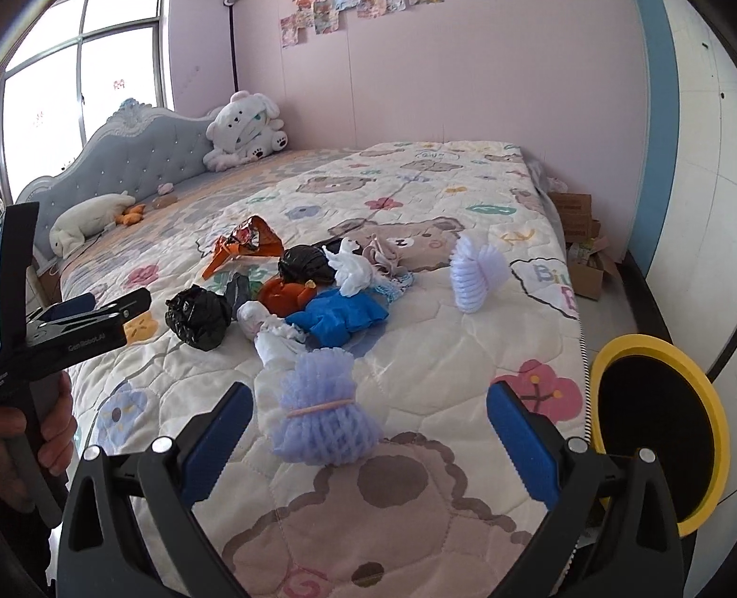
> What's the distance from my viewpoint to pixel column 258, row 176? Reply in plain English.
The distance from the camera to pixel column 258, row 176 is 130.2 centimeters.
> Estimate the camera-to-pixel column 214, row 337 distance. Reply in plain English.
From the viewpoint of this photo, pixel column 214, row 337 is 24.7 centimeters away.
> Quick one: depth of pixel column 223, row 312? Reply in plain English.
Relative to the camera, pixel column 223, row 312 sits at a depth of 26.4 centimeters.
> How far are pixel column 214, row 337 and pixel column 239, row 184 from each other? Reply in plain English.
The 3D distance between pixel column 214, row 337 and pixel column 239, row 184 comes to 120.3 centimeters.
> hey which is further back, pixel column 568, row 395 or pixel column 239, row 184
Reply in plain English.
Comparing pixel column 239, row 184 and pixel column 568, row 395, the more distant object is pixel column 239, row 184.
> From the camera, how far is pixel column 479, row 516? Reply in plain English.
Pixel column 479, row 516 sits 12.7 centimeters from the camera.
